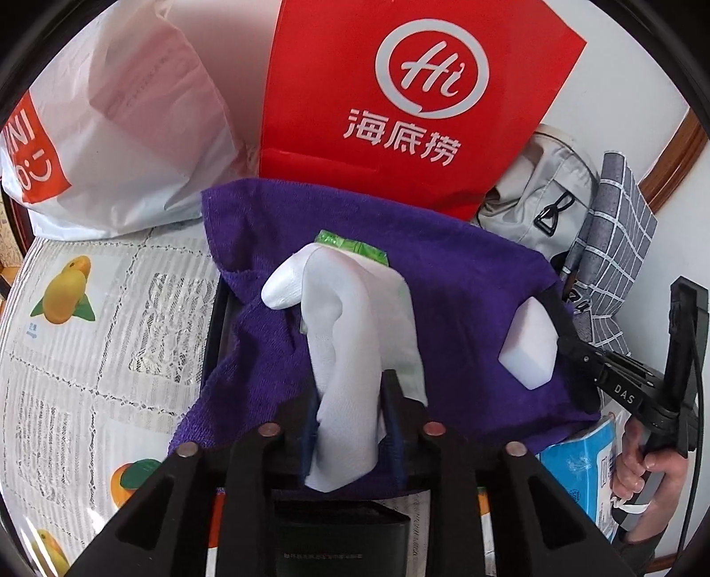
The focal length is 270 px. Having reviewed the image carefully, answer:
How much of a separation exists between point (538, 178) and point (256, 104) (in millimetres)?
294

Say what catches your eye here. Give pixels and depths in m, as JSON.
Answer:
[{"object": "purple towel", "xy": [444, 284], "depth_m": 0.233}, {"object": "white sock", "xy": [346, 355], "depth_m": 0.103}, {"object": "red paper bag", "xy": [408, 98], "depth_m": 0.152}]

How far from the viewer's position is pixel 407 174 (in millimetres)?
214

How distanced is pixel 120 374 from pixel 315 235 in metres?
0.18

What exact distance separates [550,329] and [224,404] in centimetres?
27.0

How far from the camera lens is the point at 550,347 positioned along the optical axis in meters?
0.20

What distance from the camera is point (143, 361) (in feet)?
0.45

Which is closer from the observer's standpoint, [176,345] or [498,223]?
[176,345]

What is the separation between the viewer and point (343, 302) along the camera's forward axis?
4.48 inches

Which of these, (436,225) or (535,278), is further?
(535,278)

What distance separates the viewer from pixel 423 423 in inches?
3.20

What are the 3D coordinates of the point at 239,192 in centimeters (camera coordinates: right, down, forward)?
(-7.8, -8.2, 16.9)

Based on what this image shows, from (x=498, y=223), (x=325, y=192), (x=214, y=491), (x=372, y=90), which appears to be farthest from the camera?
(x=498, y=223)

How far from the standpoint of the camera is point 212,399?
0.11 metres

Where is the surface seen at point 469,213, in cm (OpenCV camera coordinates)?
(12.8, -10.1, 26.0)

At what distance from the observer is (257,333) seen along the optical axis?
0.15 meters

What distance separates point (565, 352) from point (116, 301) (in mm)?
380

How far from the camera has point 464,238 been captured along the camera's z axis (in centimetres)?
24.2
